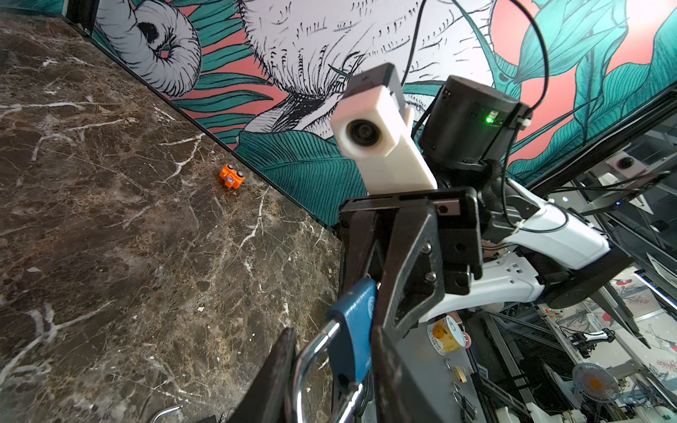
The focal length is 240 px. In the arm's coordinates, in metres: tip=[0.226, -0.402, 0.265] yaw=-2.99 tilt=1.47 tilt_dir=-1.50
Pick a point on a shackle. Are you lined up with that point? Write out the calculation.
Shackle: pixel (304, 359)
Spot straight below the gripper: (326, 343)
Gap right in the picture ≈ -0.009 m
Gap up in the picture ≈ -0.008 m
Picture right, in the arm's axes = (cos(yaw), sin(yaw)) = (cos(-2.99), sin(-2.99)) = (-0.989, -0.151)
Picture up, in the arm's axes = (-sin(yaw), cos(yaw)) = (0.151, -0.989)
Move = gap right × picture right + gap up × picture up = -0.009 × (-0.989, -0.151) + (-0.008) × (0.151, -0.989) = (0.008, 0.009) m
New position = tip + move = (0.226, -0.402) + (0.008, 0.009) = (0.234, -0.393) m
Distance to move = √(0.008² + 0.009²) = 0.012 m
Lined up (within 0.02 m)? 0.012 < 0.02, so yes
